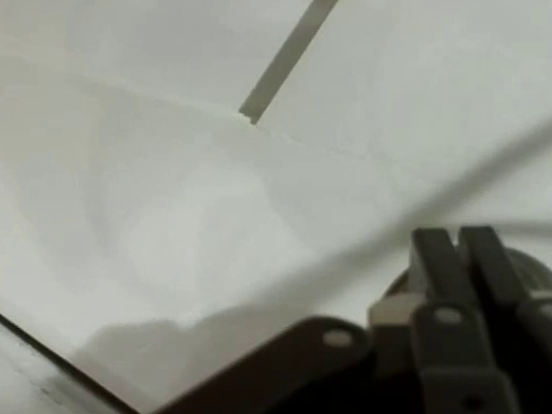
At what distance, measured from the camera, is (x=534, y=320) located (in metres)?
0.12

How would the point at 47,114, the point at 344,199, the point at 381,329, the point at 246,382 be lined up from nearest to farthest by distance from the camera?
the point at 246,382
the point at 381,329
the point at 344,199
the point at 47,114

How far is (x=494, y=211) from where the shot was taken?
256mm

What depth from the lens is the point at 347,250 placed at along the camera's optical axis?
27.8 centimetres

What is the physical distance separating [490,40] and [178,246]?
148 millimetres

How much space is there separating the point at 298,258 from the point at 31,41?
0.29m

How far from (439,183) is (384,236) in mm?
27

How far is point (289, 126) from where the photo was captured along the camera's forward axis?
32.8 centimetres

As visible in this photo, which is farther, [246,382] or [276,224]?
[276,224]

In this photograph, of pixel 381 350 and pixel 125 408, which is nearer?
pixel 381 350

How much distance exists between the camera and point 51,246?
36.4 centimetres

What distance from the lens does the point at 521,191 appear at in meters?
0.26

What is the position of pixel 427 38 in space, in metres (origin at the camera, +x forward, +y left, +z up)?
(0.313, -0.061, 0.068)

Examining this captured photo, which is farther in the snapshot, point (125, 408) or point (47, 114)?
point (47, 114)

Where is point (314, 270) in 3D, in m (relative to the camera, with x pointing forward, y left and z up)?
(0.282, -0.014, -0.023)

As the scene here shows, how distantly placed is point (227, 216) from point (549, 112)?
0.425 feet

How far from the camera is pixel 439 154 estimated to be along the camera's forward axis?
28.0 centimetres

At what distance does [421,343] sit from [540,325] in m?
0.02

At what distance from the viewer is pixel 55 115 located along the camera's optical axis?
42.2 centimetres

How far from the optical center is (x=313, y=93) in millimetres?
331

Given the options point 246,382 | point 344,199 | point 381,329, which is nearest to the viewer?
point 246,382

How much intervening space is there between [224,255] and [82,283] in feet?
0.24

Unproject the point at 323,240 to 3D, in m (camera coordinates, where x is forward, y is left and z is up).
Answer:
(0.286, -0.017, -0.012)
